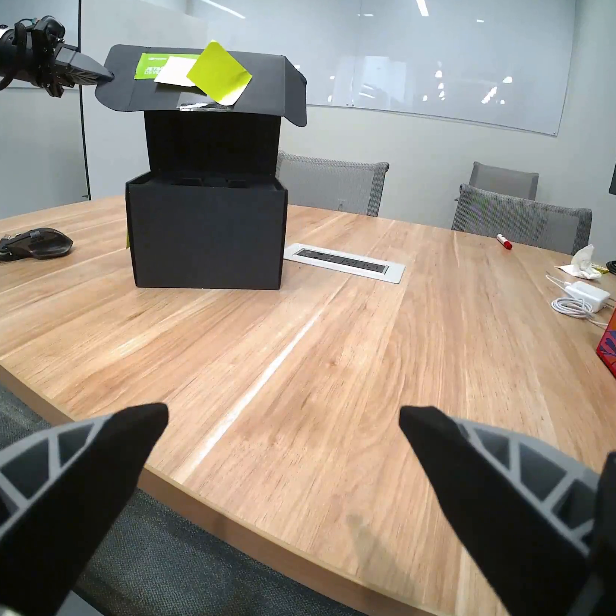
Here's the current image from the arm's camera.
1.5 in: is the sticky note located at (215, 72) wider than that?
Yes
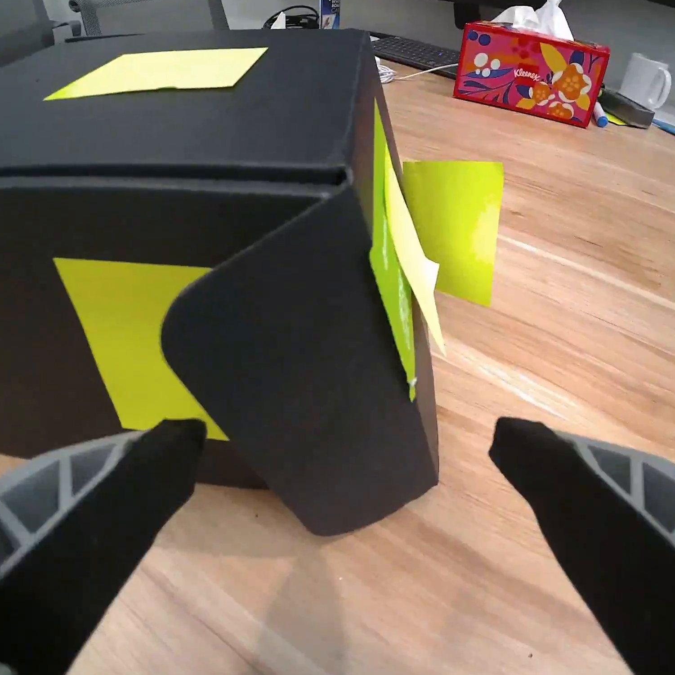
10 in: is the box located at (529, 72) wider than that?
No
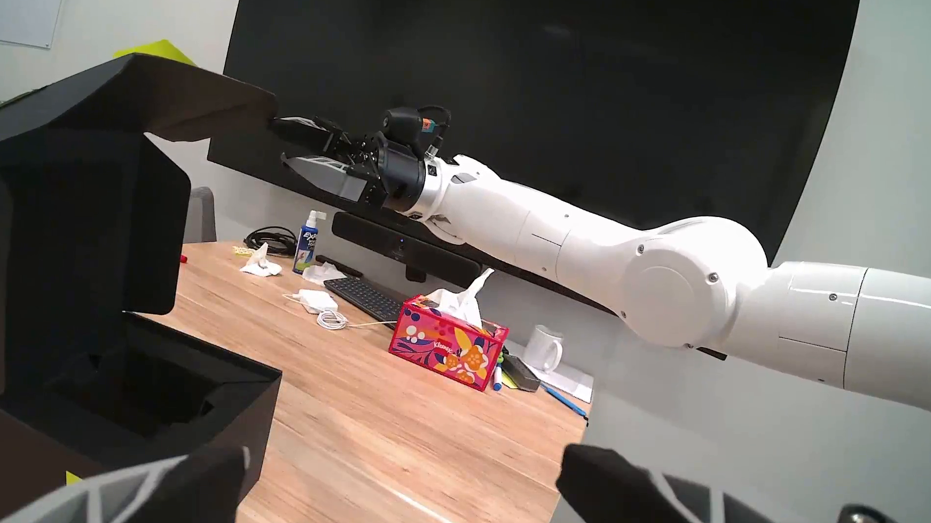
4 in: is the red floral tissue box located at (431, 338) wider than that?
Yes
